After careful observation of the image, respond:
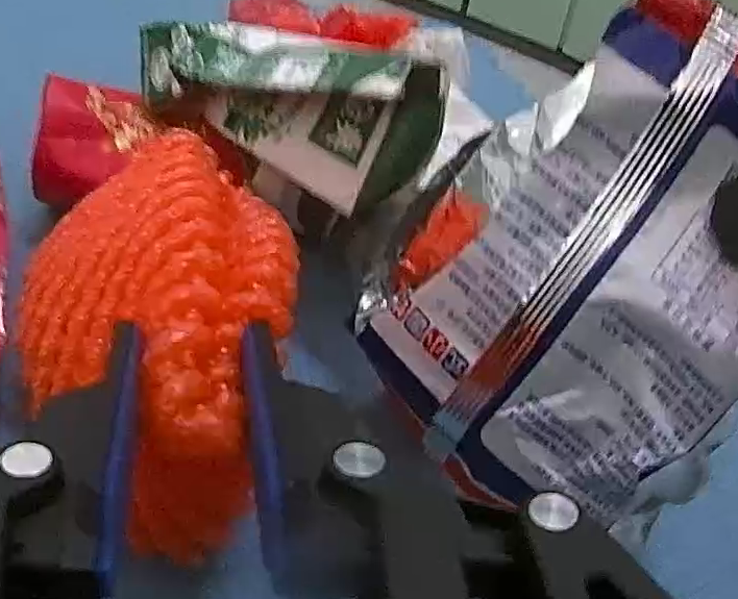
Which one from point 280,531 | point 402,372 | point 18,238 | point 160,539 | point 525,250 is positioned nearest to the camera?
point 280,531

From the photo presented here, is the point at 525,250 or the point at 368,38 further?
the point at 368,38

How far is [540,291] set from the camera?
141 mm

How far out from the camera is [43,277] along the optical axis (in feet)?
0.43

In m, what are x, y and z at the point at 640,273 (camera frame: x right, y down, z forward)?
(0.058, -0.003, 0.128)

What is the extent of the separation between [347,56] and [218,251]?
0.09 meters

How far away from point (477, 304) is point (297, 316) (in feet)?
0.29

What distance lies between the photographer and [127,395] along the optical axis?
0.307 feet

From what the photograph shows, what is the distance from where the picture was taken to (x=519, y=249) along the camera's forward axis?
145 mm

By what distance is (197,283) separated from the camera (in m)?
0.12

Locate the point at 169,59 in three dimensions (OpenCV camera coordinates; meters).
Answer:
(-0.071, -0.087, 0.213)

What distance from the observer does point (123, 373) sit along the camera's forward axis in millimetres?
98

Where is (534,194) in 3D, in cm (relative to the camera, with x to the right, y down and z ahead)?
(3.8, -2.2, 14.2)

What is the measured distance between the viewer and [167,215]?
0.429 ft

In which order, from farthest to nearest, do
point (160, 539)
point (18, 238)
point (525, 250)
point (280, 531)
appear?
1. point (18, 238)
2. point (525, 250)
3. point (160, 539)
4. point (280, 531)

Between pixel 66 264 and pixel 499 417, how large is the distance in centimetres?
10.7

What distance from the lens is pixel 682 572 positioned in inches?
7.19

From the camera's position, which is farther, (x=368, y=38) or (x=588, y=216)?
(x=368, y=38)

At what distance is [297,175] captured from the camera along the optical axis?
8.12 inches

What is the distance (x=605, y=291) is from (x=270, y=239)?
0.07m

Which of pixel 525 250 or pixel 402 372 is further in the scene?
pixel 402 372

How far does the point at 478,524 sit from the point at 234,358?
0.178 ft

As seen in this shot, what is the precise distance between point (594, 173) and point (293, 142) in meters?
0.10
